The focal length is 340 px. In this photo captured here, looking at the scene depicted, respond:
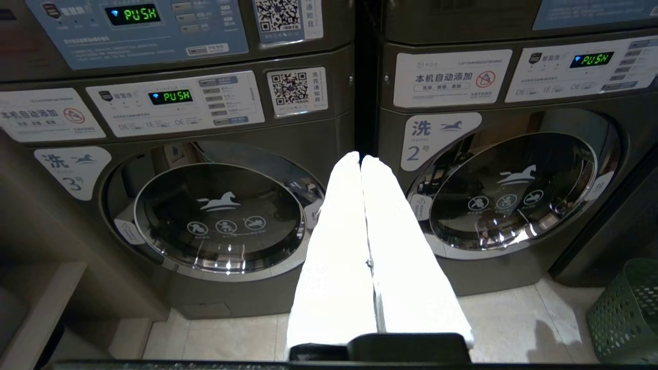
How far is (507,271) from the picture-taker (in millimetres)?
1149

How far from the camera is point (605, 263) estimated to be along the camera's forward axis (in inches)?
45.27

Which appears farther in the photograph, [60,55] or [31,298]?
[31,298]

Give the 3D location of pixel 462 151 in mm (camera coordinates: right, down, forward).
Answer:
(291, -83, 734)

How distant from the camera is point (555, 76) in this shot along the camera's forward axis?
1.971ft

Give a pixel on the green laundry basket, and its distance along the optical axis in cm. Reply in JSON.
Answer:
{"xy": [625, 314], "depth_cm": 96.7}

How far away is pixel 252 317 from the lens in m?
1.271

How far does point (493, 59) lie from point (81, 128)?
0.744 metres

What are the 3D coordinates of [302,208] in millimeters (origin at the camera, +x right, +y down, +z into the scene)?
(-66, 49, 835)

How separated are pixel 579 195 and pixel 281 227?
80.0cm

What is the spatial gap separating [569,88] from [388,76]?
342 millimetres

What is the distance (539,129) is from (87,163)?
939mm

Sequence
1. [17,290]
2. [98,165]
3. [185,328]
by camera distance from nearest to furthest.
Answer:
[98,165]
[17,290]
[185,328]

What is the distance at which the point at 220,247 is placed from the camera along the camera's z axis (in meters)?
0.932

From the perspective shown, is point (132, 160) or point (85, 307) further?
point (85, 307)

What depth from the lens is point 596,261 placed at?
114.9 cm

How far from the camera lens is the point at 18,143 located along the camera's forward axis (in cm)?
65.4

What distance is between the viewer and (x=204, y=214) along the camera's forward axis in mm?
840
